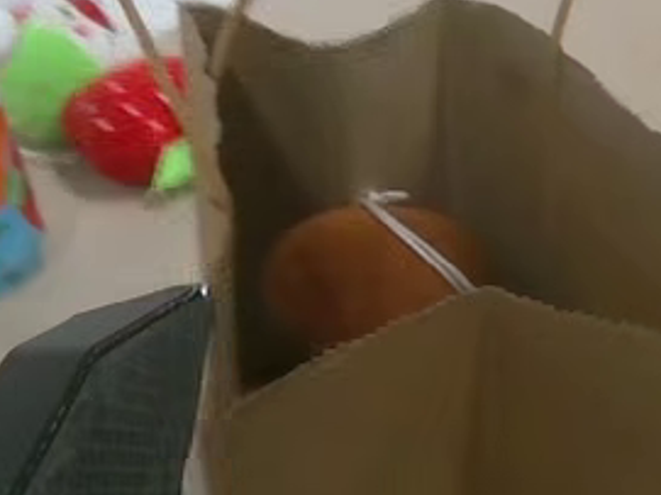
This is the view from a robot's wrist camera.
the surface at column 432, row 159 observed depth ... 12.1 inches
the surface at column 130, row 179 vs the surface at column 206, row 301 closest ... the surface at column 206, row 301
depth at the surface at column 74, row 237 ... 19.7 inches
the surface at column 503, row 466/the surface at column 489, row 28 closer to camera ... the surface at column 503, row 466
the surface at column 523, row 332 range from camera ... 6.4 inches
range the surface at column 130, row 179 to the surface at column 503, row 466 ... 14.8 inches
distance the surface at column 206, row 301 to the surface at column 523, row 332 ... 3.0 inches
